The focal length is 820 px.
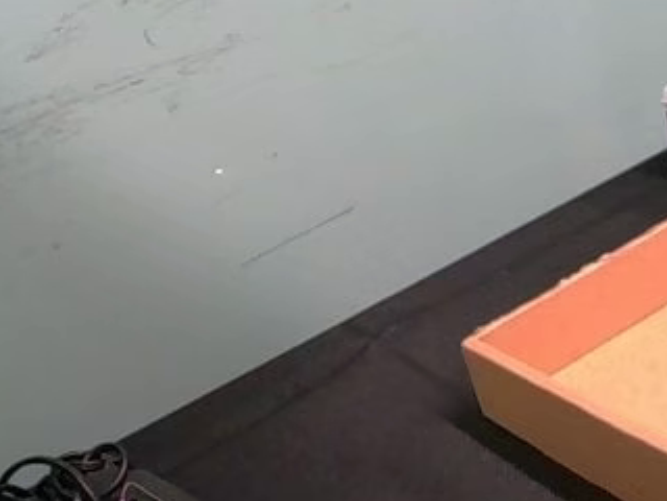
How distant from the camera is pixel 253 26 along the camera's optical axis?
0.709 metres

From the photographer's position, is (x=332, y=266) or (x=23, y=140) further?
(x=332, y=266)

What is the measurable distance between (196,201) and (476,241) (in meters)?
0.304

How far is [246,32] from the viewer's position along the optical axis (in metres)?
0.707

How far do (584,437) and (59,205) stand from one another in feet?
1.626

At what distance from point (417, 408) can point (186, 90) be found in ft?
1.321

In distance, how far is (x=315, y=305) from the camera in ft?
2.648

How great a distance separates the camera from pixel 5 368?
2.251 feet

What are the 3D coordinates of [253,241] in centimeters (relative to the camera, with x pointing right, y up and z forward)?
(-7.5, 0.8, 75.9)

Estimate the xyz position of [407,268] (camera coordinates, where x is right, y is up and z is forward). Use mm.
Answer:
(71, -18, 842)

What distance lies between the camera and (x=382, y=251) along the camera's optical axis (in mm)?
823

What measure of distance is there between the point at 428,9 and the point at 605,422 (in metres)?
0.556

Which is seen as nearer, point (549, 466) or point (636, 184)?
point (549, 466)

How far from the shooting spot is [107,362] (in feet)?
2.386

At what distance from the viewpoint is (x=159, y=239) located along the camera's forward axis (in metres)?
0.718

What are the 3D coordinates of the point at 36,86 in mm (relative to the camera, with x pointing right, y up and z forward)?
(-239, 132, 643)

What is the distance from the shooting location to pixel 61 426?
725mm

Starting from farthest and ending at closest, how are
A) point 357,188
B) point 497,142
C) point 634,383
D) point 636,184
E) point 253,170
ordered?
1. point 497,142
2. point 357,188
3. point 253,170
4. point 636,184
5. point 634,383

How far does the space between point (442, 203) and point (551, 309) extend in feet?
1.525

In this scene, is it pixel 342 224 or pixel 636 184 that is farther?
pixel 342 224

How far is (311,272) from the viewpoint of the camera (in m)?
0.794

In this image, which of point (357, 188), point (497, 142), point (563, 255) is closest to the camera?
point (563, 255)

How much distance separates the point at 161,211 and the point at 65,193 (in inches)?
3.37
